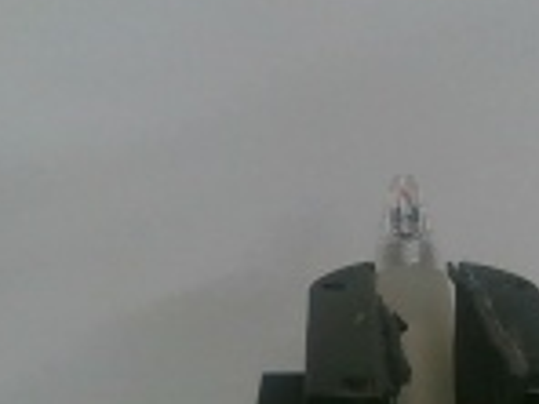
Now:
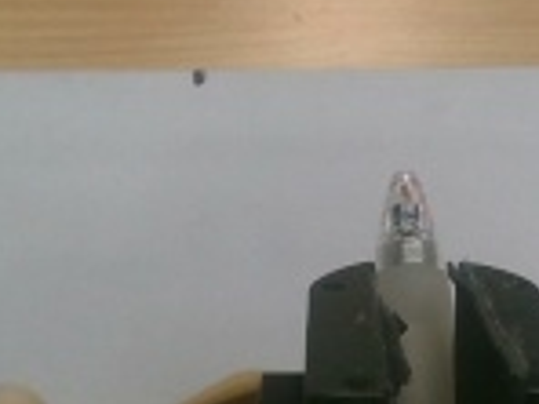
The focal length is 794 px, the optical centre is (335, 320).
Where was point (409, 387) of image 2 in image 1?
moved
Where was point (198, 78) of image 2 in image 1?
out of view
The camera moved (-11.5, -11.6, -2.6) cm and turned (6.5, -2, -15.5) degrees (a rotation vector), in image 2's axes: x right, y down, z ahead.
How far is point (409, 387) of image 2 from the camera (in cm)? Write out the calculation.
Match in image 1: it moved, so can't triangulate
Depth ≈ 9.9 cm
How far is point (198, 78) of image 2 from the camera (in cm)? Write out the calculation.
Match in image 1: out of view, so can't triangulate
Depth ≈ 26.0 cm
